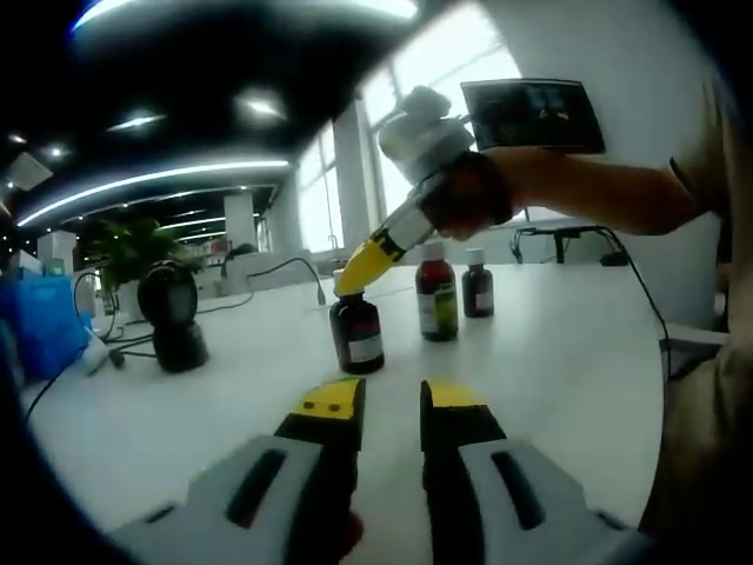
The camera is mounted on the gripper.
Is the breadth of the dark brown medicine bottle near (x=357, y=334) smaller than 0.94 inches? Answer yes or no.
No.
What's the biggest dimension of the dark brown medicine bottle near (x=357, y=334), in inches?
I make the dark brown medicine bottle near (x=357, y=334) about 3 inches.
Do you think the dark brown medicine bottle near (x=357, y=334) or the white table near (x=552, y=377) is closer to the camera?
The white table is in front.
